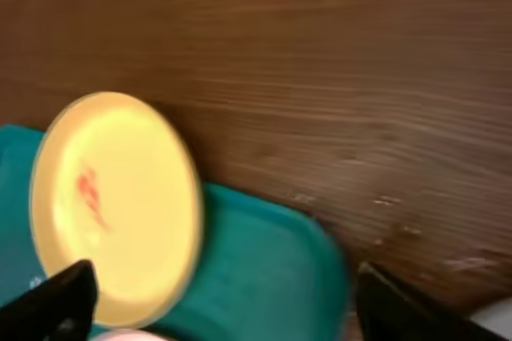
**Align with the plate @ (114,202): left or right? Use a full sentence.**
Relative to my fingers, the plate @ (114,202) is on my left.

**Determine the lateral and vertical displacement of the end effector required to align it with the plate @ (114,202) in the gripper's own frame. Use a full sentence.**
In the gripper's frame, pointing the fingers straight at the plate @ (114,202) calls for a shift of 9.7 centimeters left and 8.1 centimeters down.

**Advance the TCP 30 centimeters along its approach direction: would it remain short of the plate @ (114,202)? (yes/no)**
no

